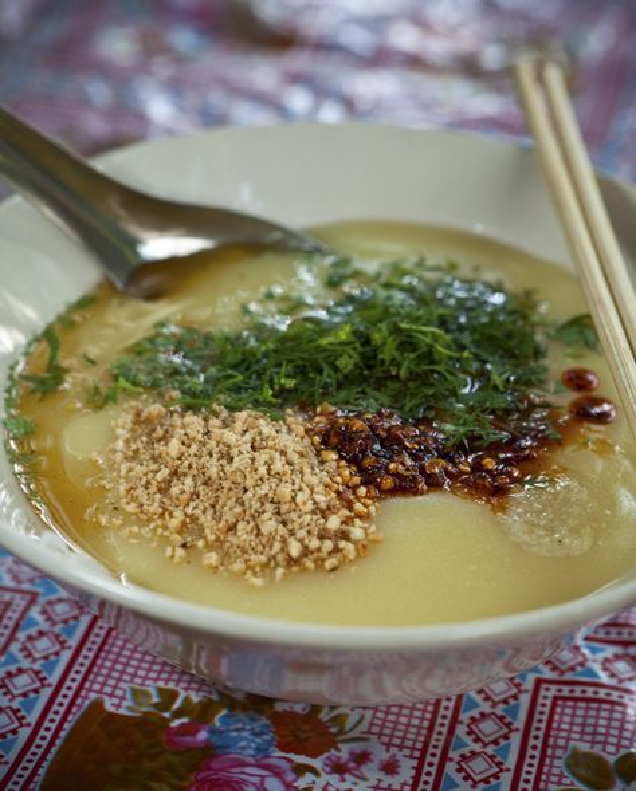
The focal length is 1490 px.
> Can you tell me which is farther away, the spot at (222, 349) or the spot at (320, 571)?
That would be the spot at (222, 349).
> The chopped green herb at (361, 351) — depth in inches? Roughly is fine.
Roughly 15 in from the viewpoint.
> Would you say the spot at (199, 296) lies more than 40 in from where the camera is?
Nope.
